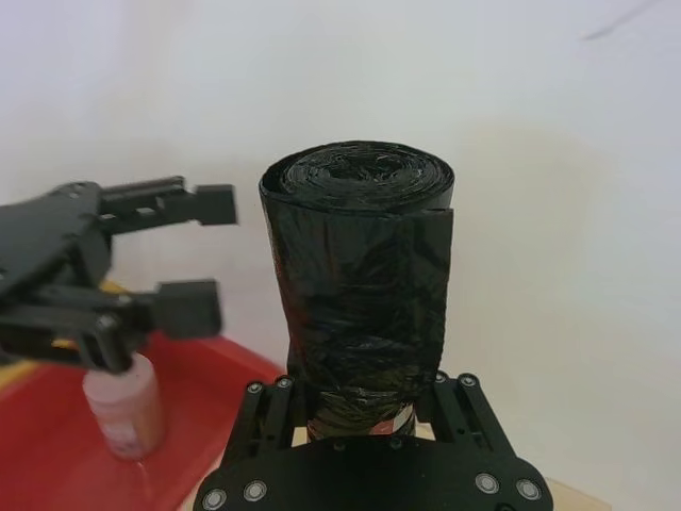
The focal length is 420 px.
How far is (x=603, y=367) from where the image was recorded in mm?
234

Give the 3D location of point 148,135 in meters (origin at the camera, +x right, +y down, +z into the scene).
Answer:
(-0.148, -0.092, 0.318)

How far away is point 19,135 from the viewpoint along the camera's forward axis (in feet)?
1.30

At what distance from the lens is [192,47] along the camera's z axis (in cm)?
26.2

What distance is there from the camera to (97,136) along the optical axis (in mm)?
346

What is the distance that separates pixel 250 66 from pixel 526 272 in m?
0.20

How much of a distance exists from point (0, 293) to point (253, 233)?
200 millimetres

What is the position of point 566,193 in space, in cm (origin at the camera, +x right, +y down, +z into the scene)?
(10.8, -3.0, 20.0)

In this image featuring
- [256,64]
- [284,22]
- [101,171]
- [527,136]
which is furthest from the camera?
[101,171]

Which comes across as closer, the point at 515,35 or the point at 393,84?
the point at 515,35

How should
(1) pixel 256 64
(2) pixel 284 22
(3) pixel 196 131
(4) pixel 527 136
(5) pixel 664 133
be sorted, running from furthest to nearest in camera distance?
(3) pixel 196 131, (1) pixel 256 64, (2) pixel 284 22, (4) pixel 527 136, (5) pixel 664 133

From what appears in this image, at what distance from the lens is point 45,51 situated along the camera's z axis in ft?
1.07

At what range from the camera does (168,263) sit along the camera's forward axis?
0.38m

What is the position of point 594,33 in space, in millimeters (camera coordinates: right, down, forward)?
(99, -88, 164)

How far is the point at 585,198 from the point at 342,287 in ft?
0.51

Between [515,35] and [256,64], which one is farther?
[256,64]

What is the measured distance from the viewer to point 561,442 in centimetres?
27.1

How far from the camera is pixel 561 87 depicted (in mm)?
178

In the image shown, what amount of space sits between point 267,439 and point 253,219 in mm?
208

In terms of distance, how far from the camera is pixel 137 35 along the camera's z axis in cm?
27.8

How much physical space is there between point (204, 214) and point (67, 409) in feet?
0.97

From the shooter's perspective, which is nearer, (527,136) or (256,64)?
(527,136)

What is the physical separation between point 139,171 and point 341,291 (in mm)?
304
